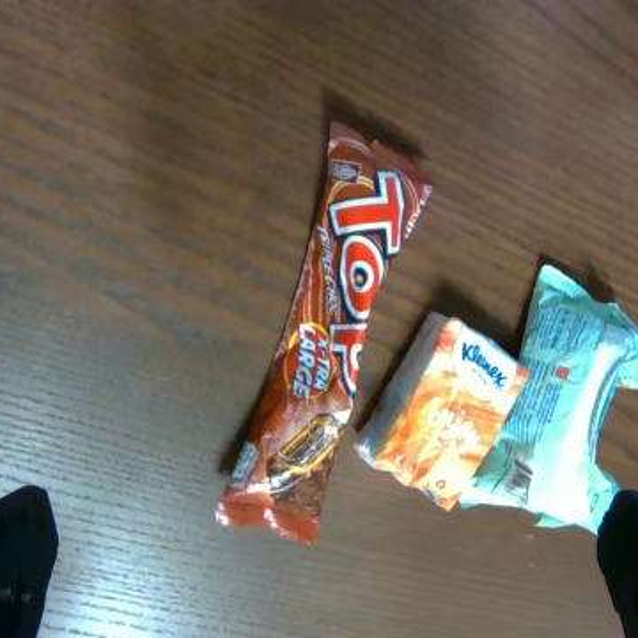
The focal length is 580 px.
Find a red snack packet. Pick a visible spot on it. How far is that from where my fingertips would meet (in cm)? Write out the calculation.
Where the fingertips would meet: pixel (317, 523), depth ≈ 9.5 cm
Red snack packet: pixel (376, 194), depth ≈ 22.6 cm
Ahead = object depth - fingertip depth = 22.6 - 9.5 = 13.1 cm
Right of the fingertips ≈ 2.2 cm
Down from the fingertips ≈ -8.3 cm
Total distance = √(ahead² + right² + down²) = √(13.1² + 2.2² + (-8.3)²) = 15.7 cm
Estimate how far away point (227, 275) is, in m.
0.24
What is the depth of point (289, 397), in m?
0.24
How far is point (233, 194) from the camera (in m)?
0.24
